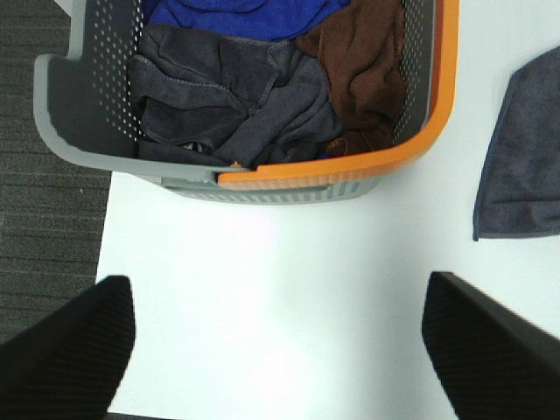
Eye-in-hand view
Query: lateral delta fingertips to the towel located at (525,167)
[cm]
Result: right by 25.0 centimetres
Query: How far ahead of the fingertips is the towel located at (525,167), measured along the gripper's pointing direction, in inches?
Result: ~12.1 inches
